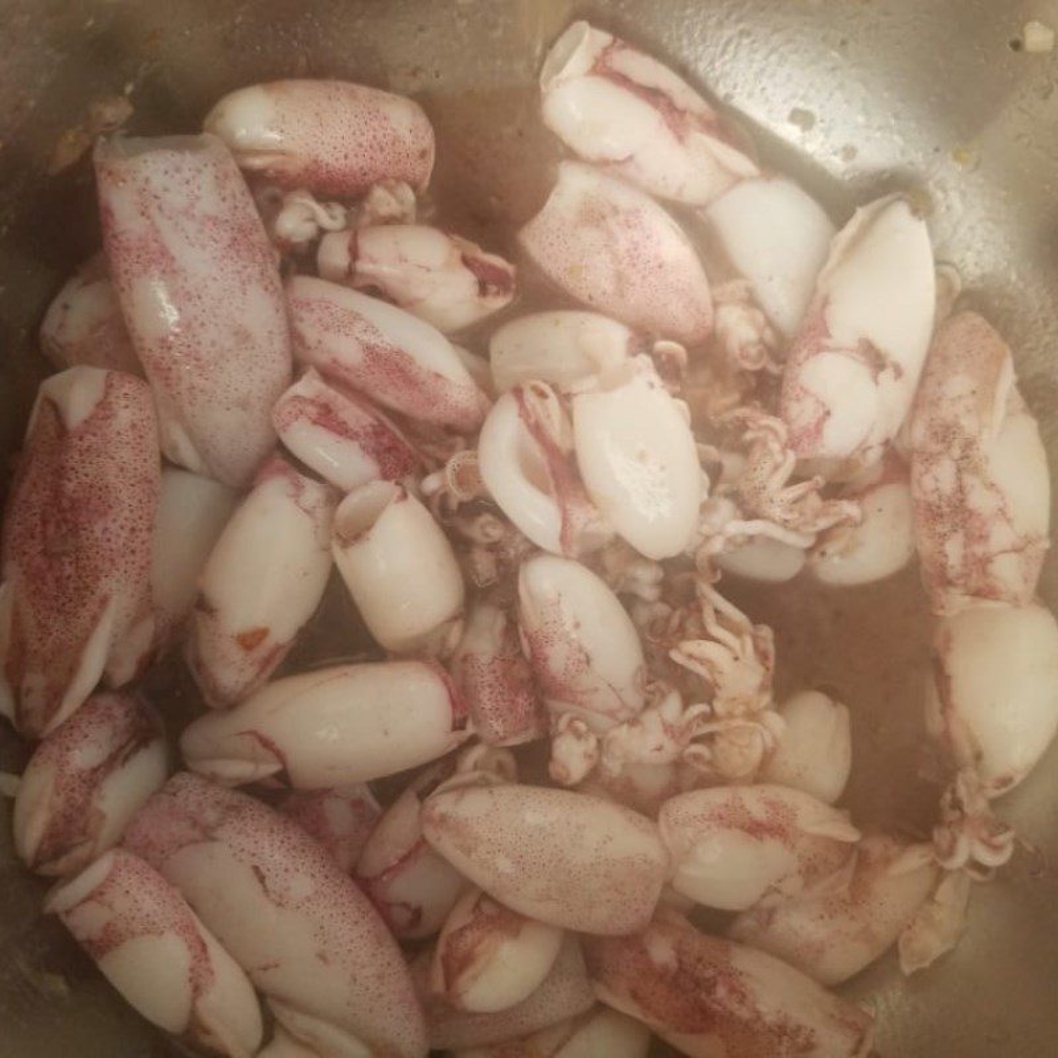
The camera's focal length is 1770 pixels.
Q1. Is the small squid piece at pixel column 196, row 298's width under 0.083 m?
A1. yes

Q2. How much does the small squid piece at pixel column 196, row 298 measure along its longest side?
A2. Probably 0.076 m.

